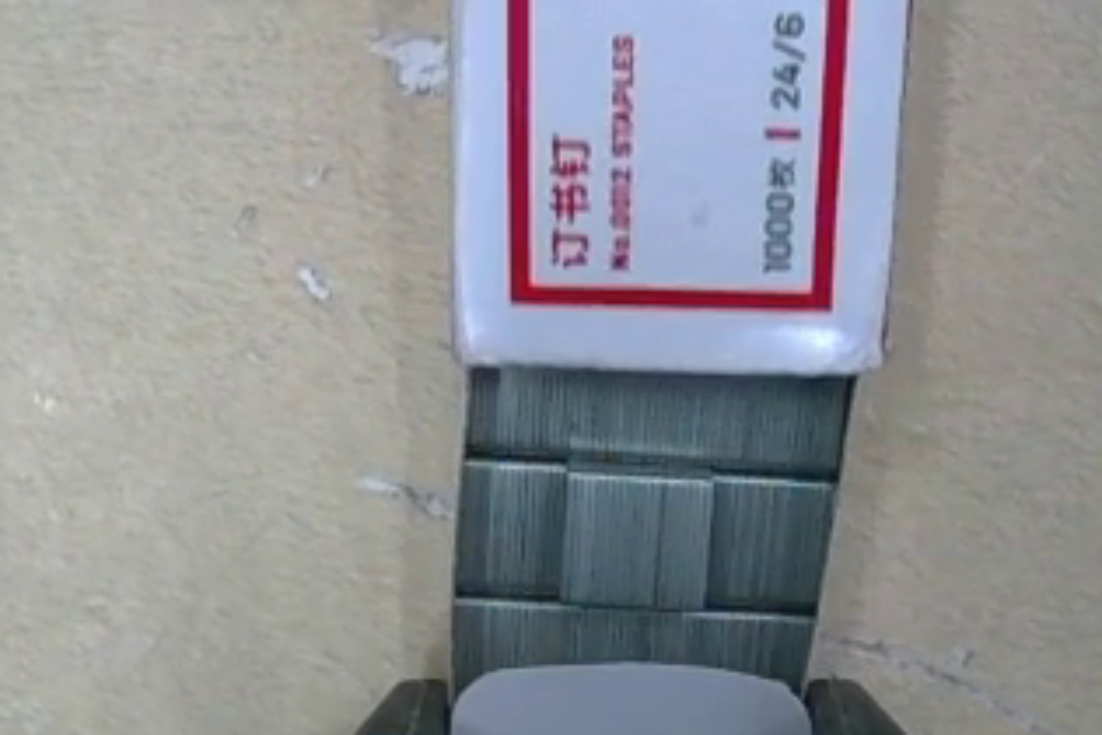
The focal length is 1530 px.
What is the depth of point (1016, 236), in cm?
14.6
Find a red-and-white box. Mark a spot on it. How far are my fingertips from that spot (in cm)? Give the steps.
Where the fingertips would meet: pixel (631, 709), depth ≈ 15.0 cm
Red-and-white box: pixel (676, 54), depth ≈ 12.4 cm
Forward = object depth - fingertip depth = 12.4 - 15.0 = -2.6 cm
Right of the fingertips ≈ 0.4 cm
Down from the fingertips ≈ -5.6 cm
Total distance = sqrt(forward^2 + right^2 + down^2) = sqrt((-2.6)^2 + 0.4^2 + (-5.6)^2) = 6.2 cm
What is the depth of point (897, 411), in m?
0.149
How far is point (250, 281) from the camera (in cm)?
14.2
